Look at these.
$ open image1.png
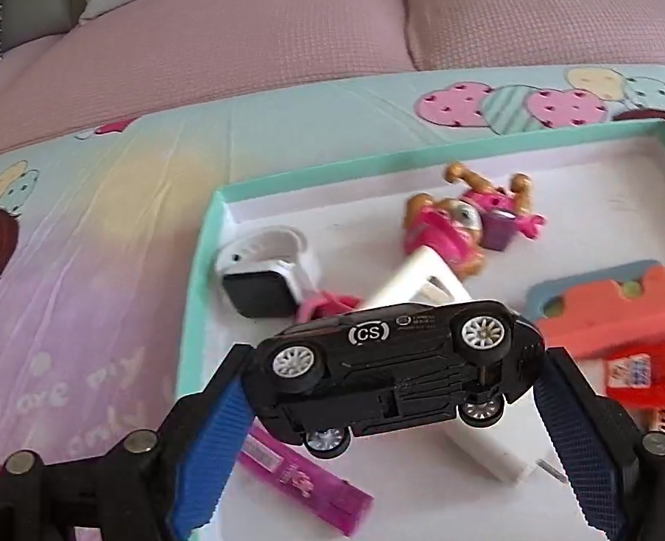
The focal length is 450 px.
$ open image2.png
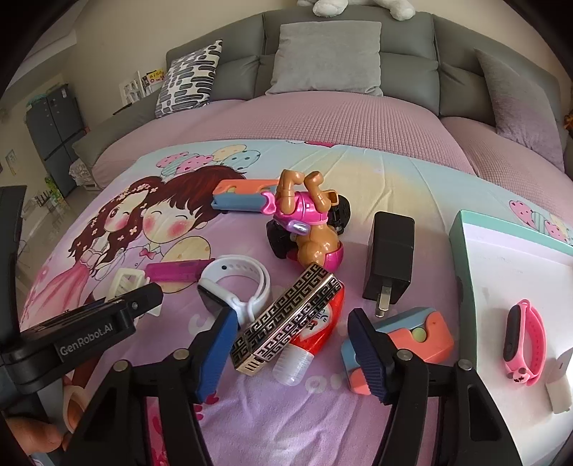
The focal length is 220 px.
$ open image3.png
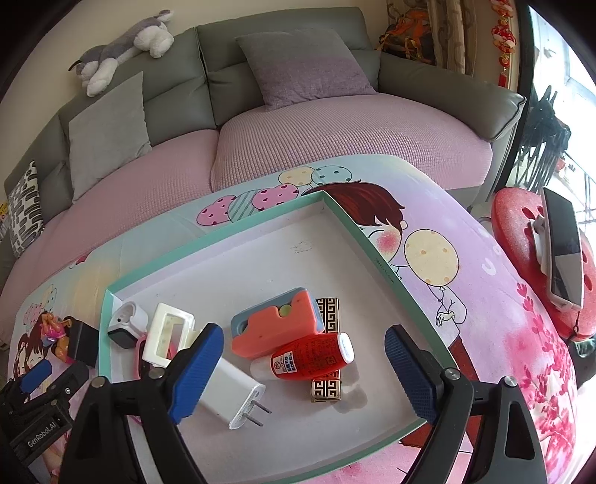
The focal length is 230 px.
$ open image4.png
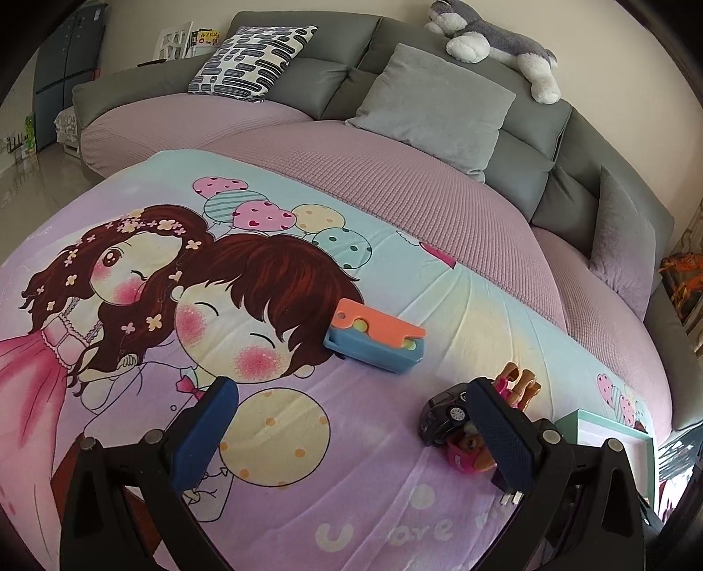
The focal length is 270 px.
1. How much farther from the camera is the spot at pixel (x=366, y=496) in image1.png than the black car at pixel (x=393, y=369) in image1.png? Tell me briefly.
The gap is 2.7 inches.
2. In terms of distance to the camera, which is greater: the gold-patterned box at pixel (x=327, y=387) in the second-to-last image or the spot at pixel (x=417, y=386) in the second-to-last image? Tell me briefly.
The gold-patterned box at pixel (x=327, y=387) in the second-to-last image sits farther back.
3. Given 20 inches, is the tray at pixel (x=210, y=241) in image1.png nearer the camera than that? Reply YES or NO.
YES
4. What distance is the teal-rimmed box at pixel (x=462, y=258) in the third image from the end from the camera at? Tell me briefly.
Around 5.1 inches.
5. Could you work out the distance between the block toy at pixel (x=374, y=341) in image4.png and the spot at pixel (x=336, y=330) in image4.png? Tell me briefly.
1.0 inches
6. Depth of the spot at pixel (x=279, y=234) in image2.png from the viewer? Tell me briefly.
6.5 inches from the camera.
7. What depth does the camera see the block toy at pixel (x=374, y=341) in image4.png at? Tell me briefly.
It's roughly 7.0 inches from the lens.
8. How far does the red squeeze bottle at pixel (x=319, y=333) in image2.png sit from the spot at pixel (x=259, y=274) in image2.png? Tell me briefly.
Close to 2.4 inches.
